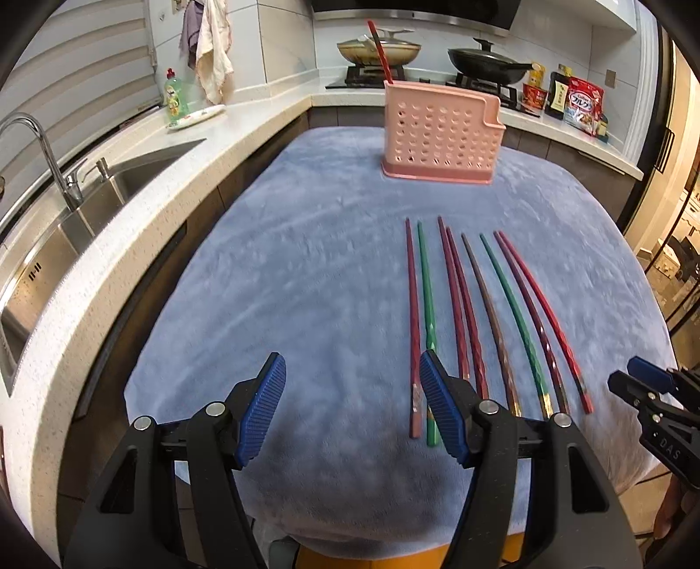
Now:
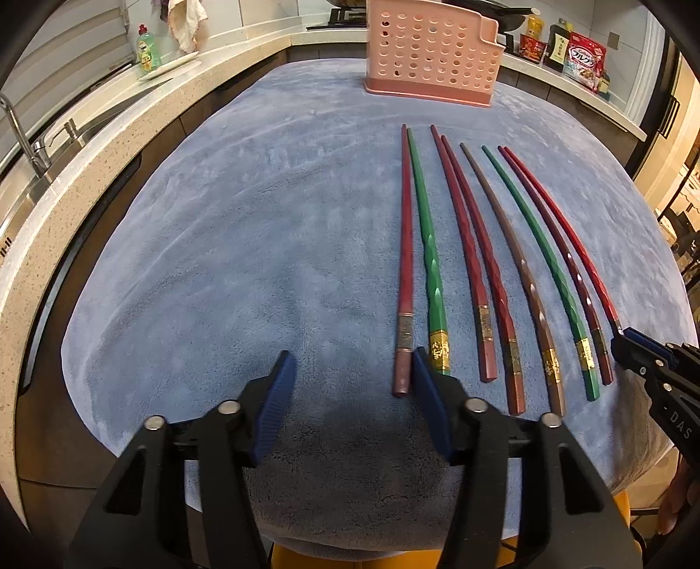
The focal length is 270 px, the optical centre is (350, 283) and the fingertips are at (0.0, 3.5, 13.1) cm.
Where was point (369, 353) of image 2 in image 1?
[387, 408]
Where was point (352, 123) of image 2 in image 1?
[374, 216]
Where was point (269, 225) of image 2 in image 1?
[315, 315]
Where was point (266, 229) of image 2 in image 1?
[313, 317]
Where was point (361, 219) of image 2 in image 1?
[382, 312]
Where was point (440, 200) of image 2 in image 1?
[441, 293]
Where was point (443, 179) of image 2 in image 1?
[445, 273]
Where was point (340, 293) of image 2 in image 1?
[368, 367]
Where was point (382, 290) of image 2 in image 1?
[397, 365]
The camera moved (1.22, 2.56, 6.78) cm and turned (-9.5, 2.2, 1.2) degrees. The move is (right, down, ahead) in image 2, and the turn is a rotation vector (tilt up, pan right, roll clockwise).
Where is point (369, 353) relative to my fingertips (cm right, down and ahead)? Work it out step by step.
Same point in image 1: (387, 408)
Lens distortion: small
With the camera's turn undone = (387, 408) rotated by (9.5, -2.2, -1.2) degrees = (377, 356)
Disparity in x = 377 - 369 = 8 px, too small to triangulate
Estimated depth ≈ 12.3 cm
Right of the camera = (x - centre x) · depth / focal length = (369 - 350) · 12.3 / 270 = 0.9 cm
Down from the camera = (y - centre y) · depth / focal length = (353 - 283) · 12.3 / 270 = 3.2 cm
From the fingertips = (right, down, depth) - fingertips = (0.9, 3.2, 12.3) - (0.0, 3.5, 13.1) = (0.9, -0.3, -0.8) cm
Between the fingers? yes
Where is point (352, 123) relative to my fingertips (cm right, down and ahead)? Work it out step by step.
Same point in image 1: (374, 216)
Lens distortion: too large to triangulate
Estimated depth ≈ 23.5 cm
Right of the camera ≈ 0.2 cm
Down from the camera ≈ -16.0 cm
From the fingertips = (right, down, depth) - fingertips = (0.2, -16.0, 23.5) - (0.0, 3.5, 13.1) = (0.2, -19.5, 10.4) cm
Between the fingers? no
